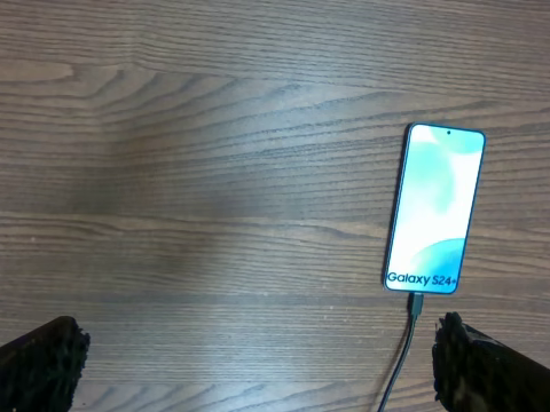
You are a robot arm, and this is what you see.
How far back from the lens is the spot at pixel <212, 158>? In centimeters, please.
32.2 cm

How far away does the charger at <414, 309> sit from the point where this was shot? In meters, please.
0.365 m

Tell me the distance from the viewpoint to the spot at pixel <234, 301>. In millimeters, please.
344 mm

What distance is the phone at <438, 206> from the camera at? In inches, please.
13.7 in

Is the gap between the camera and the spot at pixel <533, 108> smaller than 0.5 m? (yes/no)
Yes

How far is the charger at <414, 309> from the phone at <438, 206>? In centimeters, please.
10.3 cm

